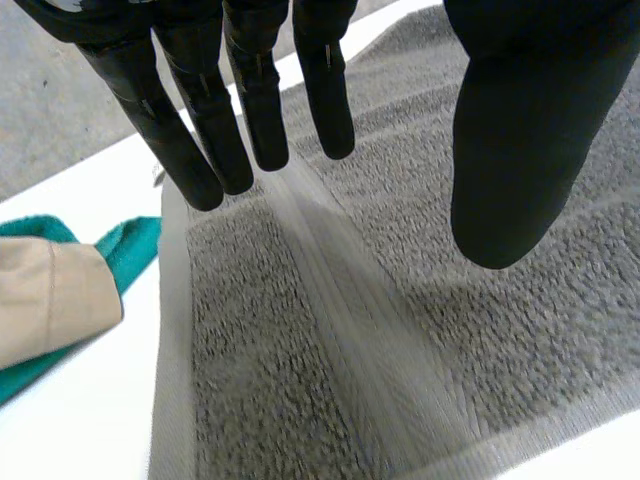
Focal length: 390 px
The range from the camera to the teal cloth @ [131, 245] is 24.7 cm.
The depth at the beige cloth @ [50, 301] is 18.8 cm.
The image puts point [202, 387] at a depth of 14.8 cm.
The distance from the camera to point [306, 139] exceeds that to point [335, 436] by 16.5 cm.
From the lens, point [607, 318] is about 11.4 cm away.
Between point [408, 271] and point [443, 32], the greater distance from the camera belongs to point [443, 32].
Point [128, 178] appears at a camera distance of 39.7 cm.
